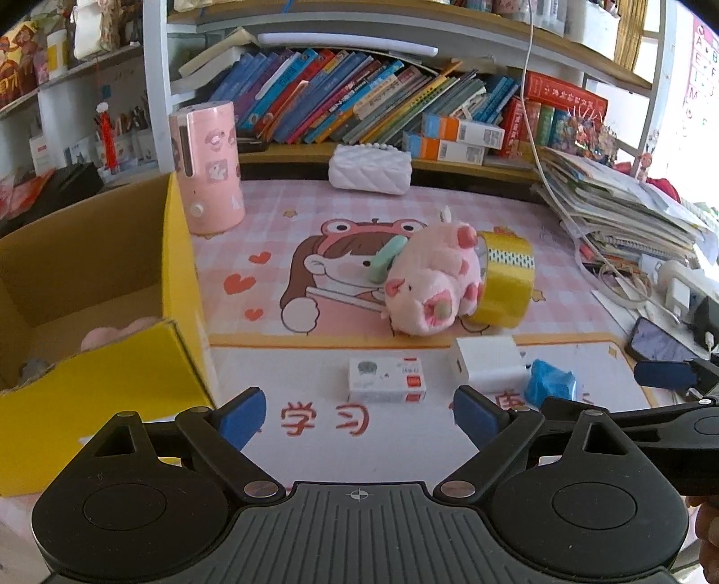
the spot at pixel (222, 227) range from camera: 39.0 cm.
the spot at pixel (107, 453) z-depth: 6.5 cm.
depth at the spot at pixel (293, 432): 21.1 cm.
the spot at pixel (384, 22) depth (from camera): 44.1 cm.
